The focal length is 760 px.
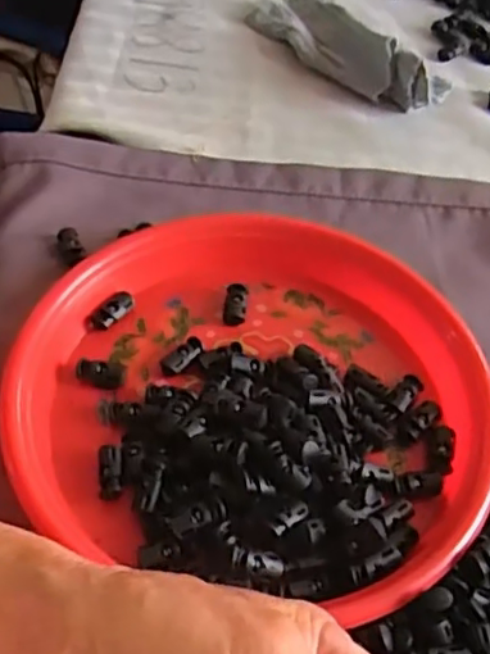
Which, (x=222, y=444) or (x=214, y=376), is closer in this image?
(x=222, y=444)

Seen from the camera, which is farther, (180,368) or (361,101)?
(361,101)

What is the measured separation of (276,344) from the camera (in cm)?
45.4

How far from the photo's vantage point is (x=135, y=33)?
2.165ft

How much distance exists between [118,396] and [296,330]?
4.53 inches

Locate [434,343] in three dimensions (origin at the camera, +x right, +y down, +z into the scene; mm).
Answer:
(108, 10, 433)

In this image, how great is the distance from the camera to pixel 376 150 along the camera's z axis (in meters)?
0.58

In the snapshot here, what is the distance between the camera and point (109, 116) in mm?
578

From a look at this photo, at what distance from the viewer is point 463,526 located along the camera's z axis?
0.36m

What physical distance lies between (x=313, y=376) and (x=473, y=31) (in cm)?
42.9

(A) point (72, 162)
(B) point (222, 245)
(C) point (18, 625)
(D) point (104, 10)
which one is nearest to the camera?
(C) point (18, 625)

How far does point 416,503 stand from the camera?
0.40 meters

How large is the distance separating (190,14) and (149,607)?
23.51 inches

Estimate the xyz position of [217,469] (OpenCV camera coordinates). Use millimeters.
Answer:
(-14, 71, 372)

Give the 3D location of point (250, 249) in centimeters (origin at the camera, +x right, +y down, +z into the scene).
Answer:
(0.4, -4.7, 47.5)

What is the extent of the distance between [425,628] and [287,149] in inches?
14.25

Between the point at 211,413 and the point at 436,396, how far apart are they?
133 mm

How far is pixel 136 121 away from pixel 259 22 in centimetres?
17.0

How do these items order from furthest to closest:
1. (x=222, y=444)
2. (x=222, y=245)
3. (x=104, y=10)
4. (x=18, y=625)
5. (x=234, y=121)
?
(x=104, y=10), (x=234, y=121), (x=222, y=245), (x=222, y=444), (x=18, y=625)

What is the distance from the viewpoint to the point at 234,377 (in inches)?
16.64

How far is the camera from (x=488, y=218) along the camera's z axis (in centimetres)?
53.4

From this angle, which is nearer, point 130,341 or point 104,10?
point 130,341

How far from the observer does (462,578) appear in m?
0.34
